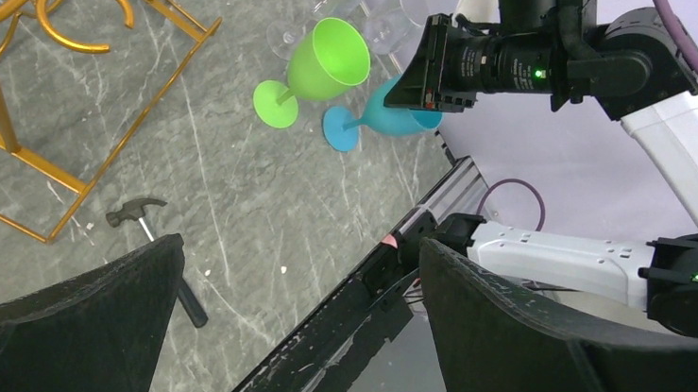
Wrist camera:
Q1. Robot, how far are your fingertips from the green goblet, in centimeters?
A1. Around 42.4 centimeters.

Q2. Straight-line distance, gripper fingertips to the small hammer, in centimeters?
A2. Around 36.5 centimeters.

